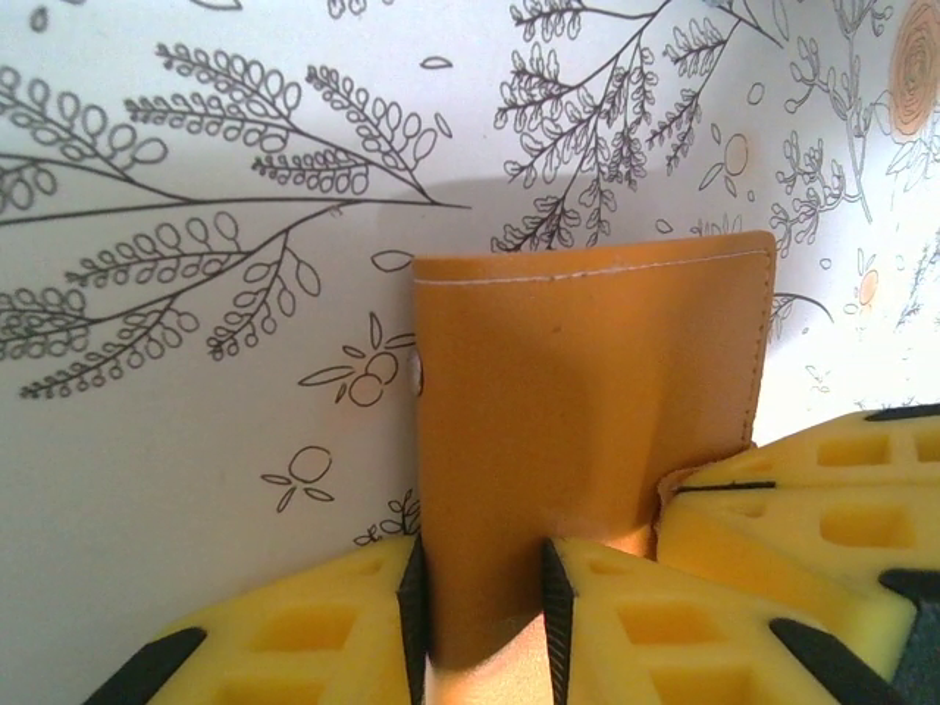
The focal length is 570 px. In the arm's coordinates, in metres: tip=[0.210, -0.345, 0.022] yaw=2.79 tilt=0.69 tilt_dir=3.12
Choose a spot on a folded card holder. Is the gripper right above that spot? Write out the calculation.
Folded card holder: at (588, 382)
Where the gripper would land: (486, 562)
Offset right in the image ≈ 0.012 m
Offset up in the image ≈ 0.030 m
Image right, in the arm's axes = (cos(yaw), sin(yaw)) = (cos(2.79), sin(2.79)) = (-0.939, 0.344)
Image up, in the arm's axes = (-sin(yaw), cos(yaw)) = (-0.344, -0.939)
Move = offset right × image right + offset up × image up = 0.012 × (-0.939, 0.344) + 0.030 × (-0.344, -0.939) = (-0.022, -0.024) m
Goal = tip + move = (0.210, -0.345) + (-0.022, -0.024) = (0.188, -0.369) m
Distance to move = √((-0.022)² + (-0.024)²) = 0.033 m
Lined up (within 0.02 m)? 0.033 ≥ 0.02, so no
